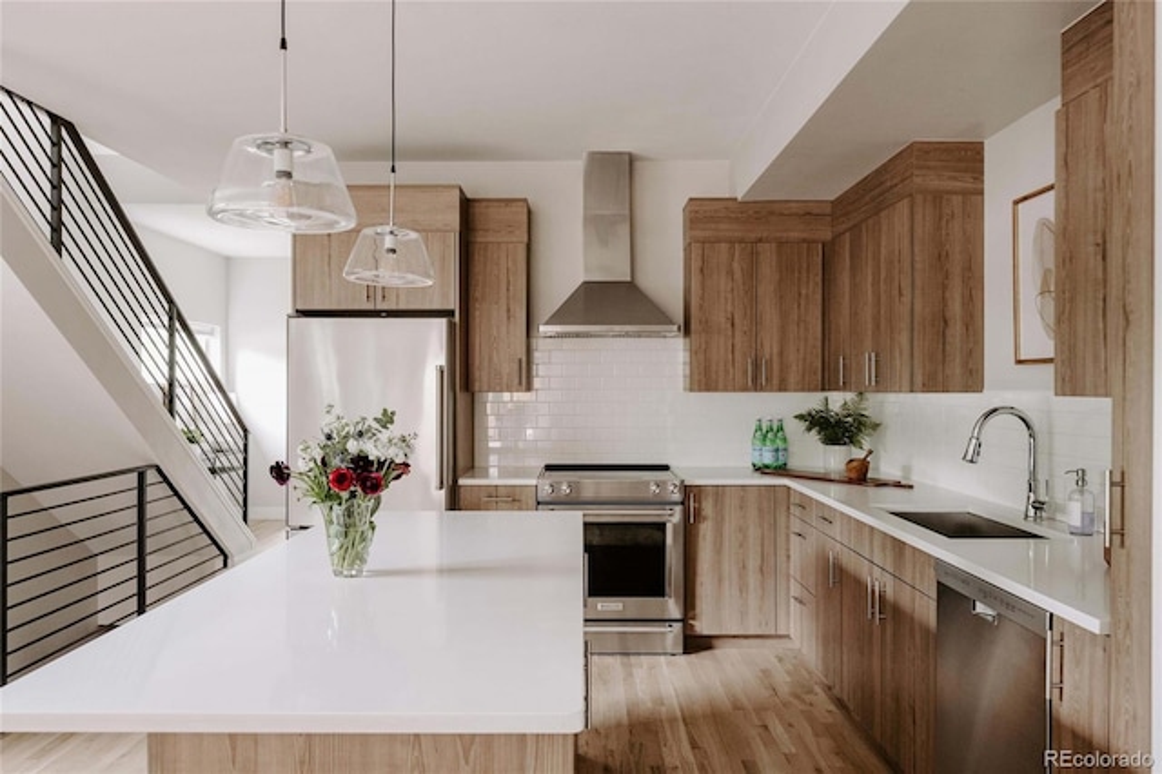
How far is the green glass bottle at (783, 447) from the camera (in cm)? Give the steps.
Endpoints: (781, 418), (783, 470)
Actual size: about 31.6 cm
Size in pixels = sqrt((783 - 781)^2 + (470 - 418)^2) = 52 px
Focal length: about 760 px
Distance from the camera = focal length * actual size / size in pixels = 760 * 31.6 / 52 = 461.8 cm
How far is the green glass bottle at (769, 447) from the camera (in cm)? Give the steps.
Endpoints: (770, 418), (768, 469)
Actual size: about 30.8 cm
Size in pixels = sqrt((770 - 768)^2 + (469 - 418)^2) = 51 px
Distance from the camera = focal length * actual size / size in pixels = 760 * 30.8 / 51 = 459.0 cm
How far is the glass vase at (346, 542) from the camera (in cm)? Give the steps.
Endpoints: (350, 498), (350, 577)
Actual size: about 22.1 cm
Size in pixels = 577 - 498 = 79 px
Distance from the camera = focal length * actual size / size in pixels = 760 * 22.1 / 79 = 212.6 cm
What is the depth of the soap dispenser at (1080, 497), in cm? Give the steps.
Endpoints: (1080, 467), (1080, 535)
Actual size: about 22.3 cm
Size in pixels = 535 - 467 = 68 px
Distance from the camera = focal length * actual size / size in pixels = 760 * 22.3 / 68 = 249.2 cm
